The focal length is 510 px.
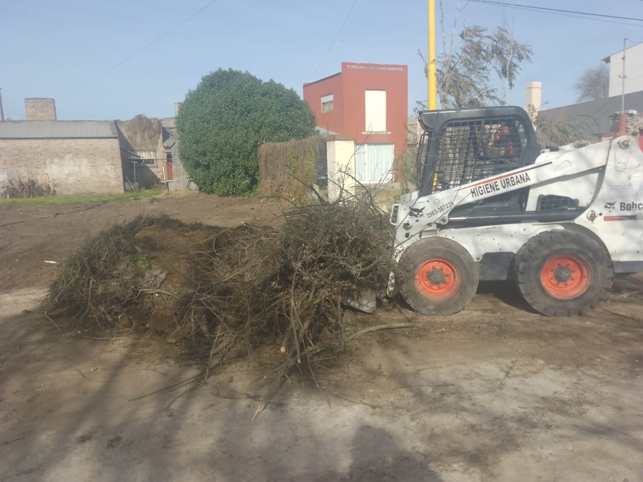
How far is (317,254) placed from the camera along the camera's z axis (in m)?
5.36

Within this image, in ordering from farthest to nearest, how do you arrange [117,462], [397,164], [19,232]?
[19,232] > [397,164] > [117,462]

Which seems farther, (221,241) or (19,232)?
(19,232)

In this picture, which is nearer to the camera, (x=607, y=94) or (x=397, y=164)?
(x=397, y=164)

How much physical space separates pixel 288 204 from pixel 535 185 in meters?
3.07

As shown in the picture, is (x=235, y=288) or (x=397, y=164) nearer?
(x=235, y=288)

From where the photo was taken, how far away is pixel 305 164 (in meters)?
15.1

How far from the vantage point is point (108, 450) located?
371 cm

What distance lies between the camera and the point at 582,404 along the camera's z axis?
164 inches

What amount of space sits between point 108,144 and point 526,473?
1171 inches

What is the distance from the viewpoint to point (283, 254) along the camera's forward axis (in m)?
5.48

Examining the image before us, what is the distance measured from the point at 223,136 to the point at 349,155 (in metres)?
8.92

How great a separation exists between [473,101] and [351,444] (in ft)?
56.0

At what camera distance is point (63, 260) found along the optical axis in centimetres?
766

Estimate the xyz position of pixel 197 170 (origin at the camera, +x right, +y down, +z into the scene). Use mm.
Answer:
(-5284, -3006, 21938)

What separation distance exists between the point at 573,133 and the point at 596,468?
604 inches

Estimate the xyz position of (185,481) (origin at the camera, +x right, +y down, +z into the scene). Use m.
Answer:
(-0.88, 1.56, 3.34)

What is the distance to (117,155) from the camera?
95.3 ft

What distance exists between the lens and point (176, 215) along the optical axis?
15609 mm

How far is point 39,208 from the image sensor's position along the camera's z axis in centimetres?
1903

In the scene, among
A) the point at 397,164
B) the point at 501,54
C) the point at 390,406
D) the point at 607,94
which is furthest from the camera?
the point at 607,94

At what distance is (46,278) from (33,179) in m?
22.2

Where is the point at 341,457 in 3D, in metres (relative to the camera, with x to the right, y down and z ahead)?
(0.14, 1.50, 3.57)
